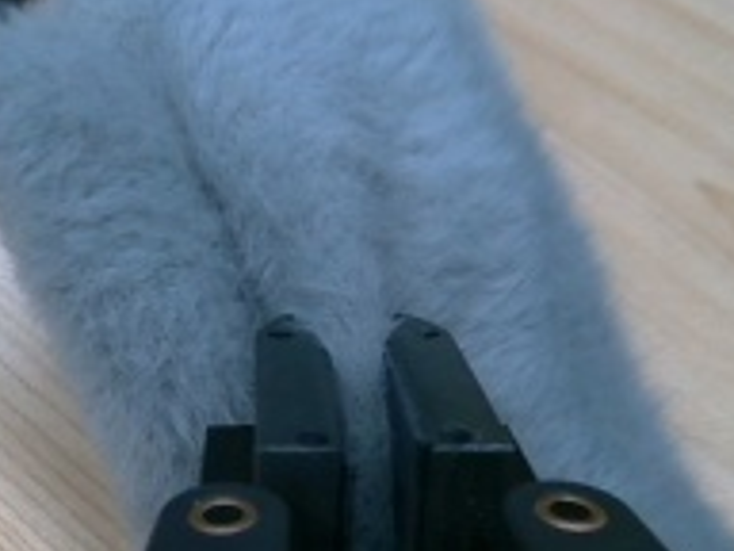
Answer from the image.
pixel column 690, row 449 depth (from camera) (centimetres):
15.0
pixel column 579, row 227 depth value (centimetres):
17.0
range delta pixel column 625, row 74 minus pixel column 636, row 457 (centimetres):
6.5
pixel column 647, row 197 z-depth (centimetres):
18.2
pixel column 487, row 21 vs pixel column 728, row 353 closest:
pixel column 728, row 353
pixel column 636, row 457 to pixel column 728, row 353 dist (centimetres):
4.5
distance pixel column 647, row 197 to pixel column 625, row 74 (centimetres):
3.2
